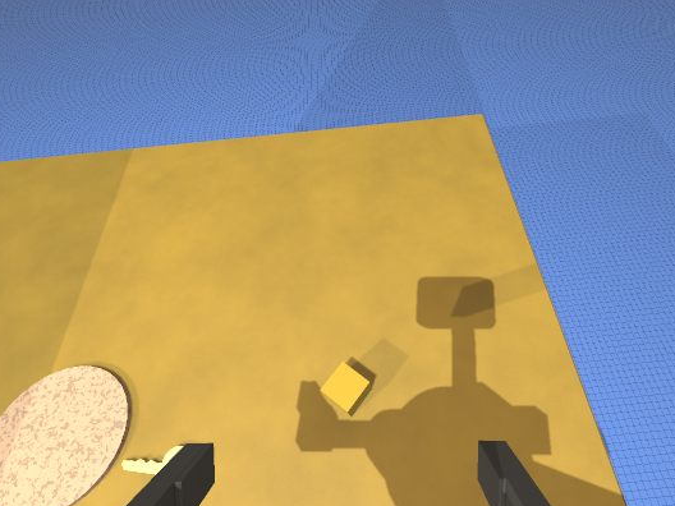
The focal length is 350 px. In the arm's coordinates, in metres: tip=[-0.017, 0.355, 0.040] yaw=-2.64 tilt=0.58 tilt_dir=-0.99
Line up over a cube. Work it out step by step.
Cube: pixel (347, 389)
Spot straight below the gripper: (366, 465)
Offset right in the image ≈ -0.010 m
Offset up in the image ≈ 0.042 m
Image right, in the arm's axes = (cos(yaw), sin(yaw)) = (cos(-2.64), sin(-2.64)) = (-0.877, -0.481)
Image up, in the arm's axes = (-sin(yaw), cos(yaw)) = (0.481, -0.877)
Move = offset right × image right + offset up × image up = -0.010 × (-0.877, -0.481) + 0.042 × (0.481, -0.877) = (0.029, -0.032) m
Target = tip + move = (-0.017, 0.355) + (0.029, -0.032) = (0.012, 0.323) m
Distance to move = √(0.029² + (-0.032)²) = 0.043 m
Lined up already (within 0.02 m)? 0.043 ≥ 0.02, so no
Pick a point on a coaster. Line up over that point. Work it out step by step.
Coaster: pixel (54, 444)
Spot straight below the gripper: (366, 465)
Offset right in the image ≈ -0.205 m
Offset up in the image ≈ 0.015 m
Image right, in the arm's axes = (cos(yaw), sin(yaw)) = (cos(-2.64), sin(-2.64)) = (-0.877, -0.481)
Image up, in the arm's axes = (-sin(yaw), cos(yaw)) = (0.481, -0.877)
Move = offset right × image right + offset up × image up = -0.205 × (-0.877, -0.481) + 0.015 × (0.481, -0.877) = (0.187, 0.085) m
Target = tip + move = (-0.017, 0.355) + (0.187, 0.085) = (0.170, 0.440) m
Distance to move = √(0.187² + 0.085²) = 0.205 m
Lined up already (within 0.02 m)? 0.205 ≥ 0.02, so no
